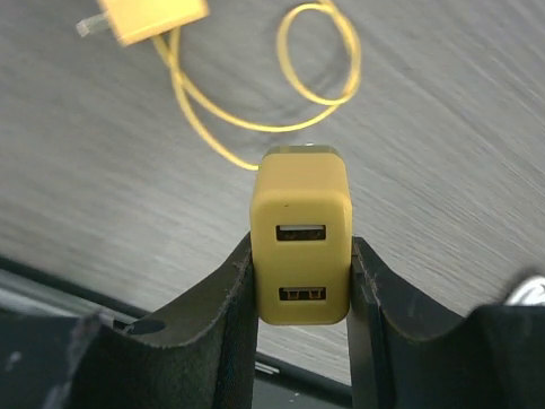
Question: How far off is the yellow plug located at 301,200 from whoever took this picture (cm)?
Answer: 11.0 cm.

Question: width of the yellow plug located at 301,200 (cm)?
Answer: 2.6 cm.

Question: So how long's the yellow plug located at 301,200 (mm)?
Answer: 52 mm.

